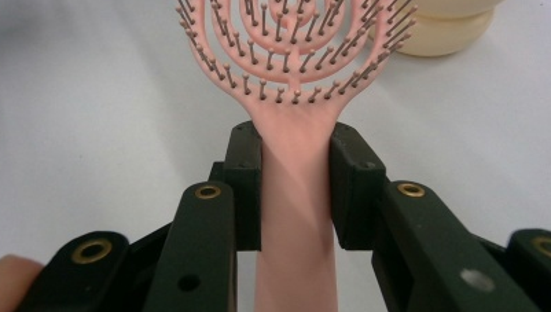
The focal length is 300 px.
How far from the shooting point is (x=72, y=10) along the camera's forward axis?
0.250 m

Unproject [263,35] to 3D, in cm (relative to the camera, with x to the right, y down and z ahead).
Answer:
(-0.4, -4.0, 9.7)

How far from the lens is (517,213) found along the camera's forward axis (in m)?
0.170

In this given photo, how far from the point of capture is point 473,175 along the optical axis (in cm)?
18.1

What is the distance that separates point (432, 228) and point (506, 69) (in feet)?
0.754

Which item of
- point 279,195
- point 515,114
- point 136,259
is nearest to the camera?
point 136,259

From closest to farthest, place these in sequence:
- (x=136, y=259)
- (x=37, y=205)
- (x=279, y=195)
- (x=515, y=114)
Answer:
(x=136, y=259), (x=279, y=195), (x=37, y=205), (x=515, y=114)

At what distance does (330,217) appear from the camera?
9.7 cm

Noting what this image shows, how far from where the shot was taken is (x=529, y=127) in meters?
0.199

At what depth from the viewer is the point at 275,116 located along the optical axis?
3.83 inches

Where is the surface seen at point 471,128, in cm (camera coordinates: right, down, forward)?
(12.9, -1.8, 19.8)

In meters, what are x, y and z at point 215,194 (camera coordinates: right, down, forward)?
(-0.015, 0.009, 0.073)

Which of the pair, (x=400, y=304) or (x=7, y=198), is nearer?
(x=400, y=304)

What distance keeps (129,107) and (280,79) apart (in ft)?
0.471

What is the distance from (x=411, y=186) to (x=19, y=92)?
257 mm

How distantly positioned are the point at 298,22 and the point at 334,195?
2.24 inches

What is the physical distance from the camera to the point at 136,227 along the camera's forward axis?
162mm

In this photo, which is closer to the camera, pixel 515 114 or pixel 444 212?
pixel 444 212

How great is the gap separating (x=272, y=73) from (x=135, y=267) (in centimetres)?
6.9

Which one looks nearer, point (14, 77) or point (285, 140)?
point (285, 140)

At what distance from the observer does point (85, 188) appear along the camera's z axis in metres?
0.172

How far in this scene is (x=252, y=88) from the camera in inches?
3.86

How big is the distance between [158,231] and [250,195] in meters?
0.024
